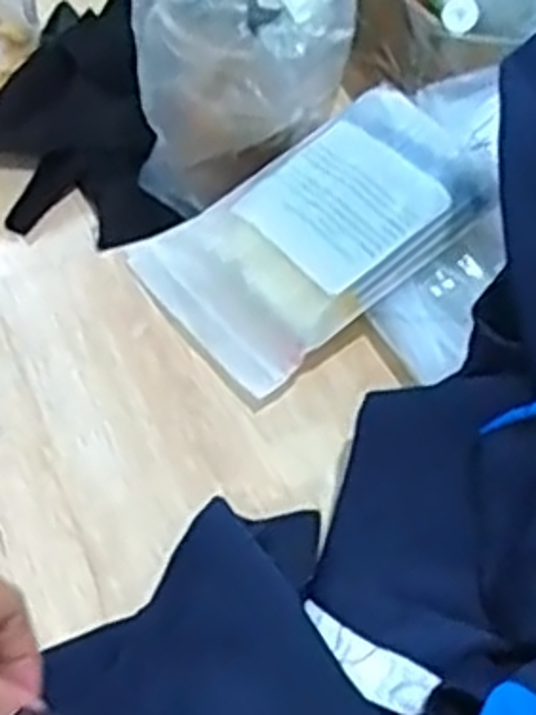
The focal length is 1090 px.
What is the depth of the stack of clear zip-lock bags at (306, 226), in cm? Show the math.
Endpoints: (186, 335), (438, 123)
Actual size ≈ 16.9 cm
Apparent size = √((438 − 186)² + (335 − 123)²) = 329 px
Distance from the camera = focal length × actual size ÷ apparent size = 1090 × 16.9 ÷ 329 = 56.0 cm
